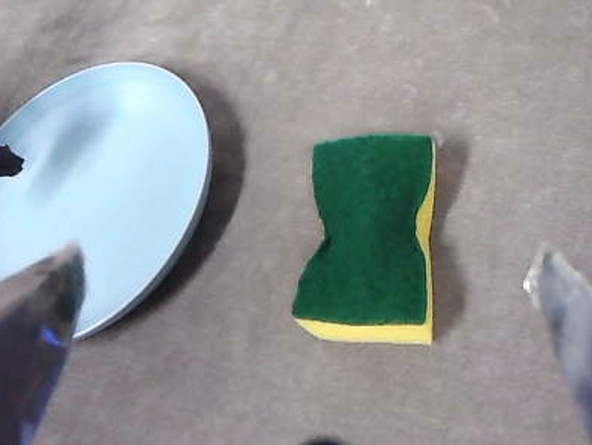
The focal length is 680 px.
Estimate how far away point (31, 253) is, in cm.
45.2
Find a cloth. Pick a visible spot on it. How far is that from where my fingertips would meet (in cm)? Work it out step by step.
Where the fingertips would meet: at (312, 264), depth ≈ 13.4 cm
Cloth: at (373, 233), depth ≈ 33.8 cm
Ahead = object depth - fingertip depth = 33.8 - 13.4 = 20.4 cm
Right of the fingertips ≈ 3.0 cm
Down from the fingertips ≈ 2.4 cm
Total distance = √(ahead² + right² + down²) = √(20.4² + 3.0² + 2.4²) = 20.8 cm
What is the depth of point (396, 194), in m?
0.348
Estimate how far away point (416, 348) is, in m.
0.332
